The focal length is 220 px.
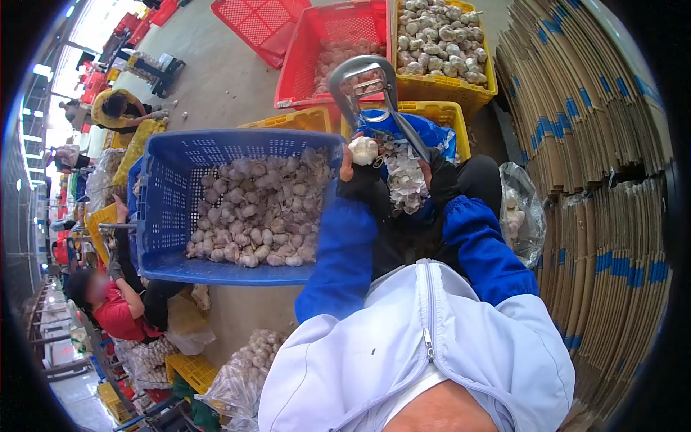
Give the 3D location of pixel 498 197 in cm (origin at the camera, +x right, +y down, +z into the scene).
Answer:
(36.3, -4.0, 41.9)

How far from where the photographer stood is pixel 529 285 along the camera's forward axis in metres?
0.255

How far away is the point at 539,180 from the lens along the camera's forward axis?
527 millimetres

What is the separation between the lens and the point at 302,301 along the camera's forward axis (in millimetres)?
352

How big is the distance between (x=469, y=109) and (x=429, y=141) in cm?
43.9

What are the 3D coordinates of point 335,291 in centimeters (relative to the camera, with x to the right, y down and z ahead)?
(-1.1, 12.8, 35.2)

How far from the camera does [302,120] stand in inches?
28.80

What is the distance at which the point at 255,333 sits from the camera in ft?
3.164

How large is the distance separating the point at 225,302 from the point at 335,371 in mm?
1239

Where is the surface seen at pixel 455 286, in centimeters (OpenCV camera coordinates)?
(17.9, 11.3, 30.0)

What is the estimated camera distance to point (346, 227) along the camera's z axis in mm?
395

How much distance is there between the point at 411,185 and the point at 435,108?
0.305m

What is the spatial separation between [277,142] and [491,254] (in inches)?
23.39

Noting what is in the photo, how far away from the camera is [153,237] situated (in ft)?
1.445

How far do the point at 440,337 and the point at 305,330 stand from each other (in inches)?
7.06

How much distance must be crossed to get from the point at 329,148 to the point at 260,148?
0.212 m

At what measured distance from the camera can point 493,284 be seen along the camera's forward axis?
0.294m

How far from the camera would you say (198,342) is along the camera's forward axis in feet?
3.345
